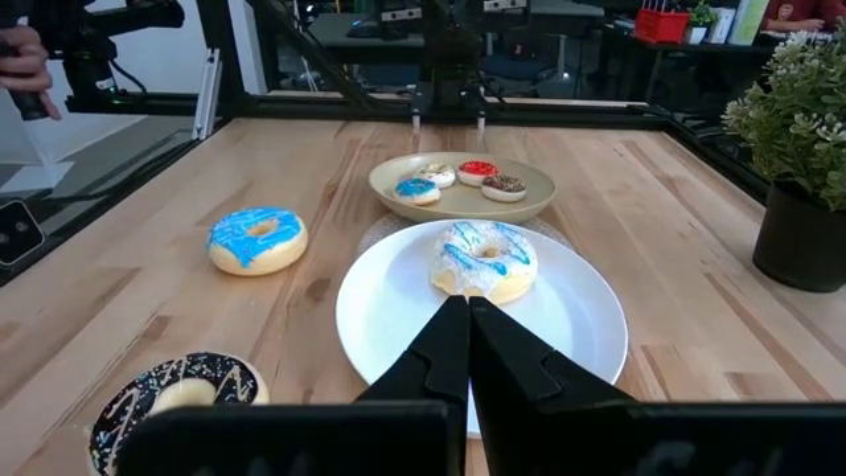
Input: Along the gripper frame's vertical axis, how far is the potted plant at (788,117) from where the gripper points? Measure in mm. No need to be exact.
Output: up 30
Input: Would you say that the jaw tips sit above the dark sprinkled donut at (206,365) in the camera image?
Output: yes
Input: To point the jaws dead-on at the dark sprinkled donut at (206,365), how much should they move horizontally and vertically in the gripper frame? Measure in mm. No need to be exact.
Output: left 137 and down 95
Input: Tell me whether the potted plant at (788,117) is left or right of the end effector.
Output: right
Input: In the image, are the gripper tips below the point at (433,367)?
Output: no
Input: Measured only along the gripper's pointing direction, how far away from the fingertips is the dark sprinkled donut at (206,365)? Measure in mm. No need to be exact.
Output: 105
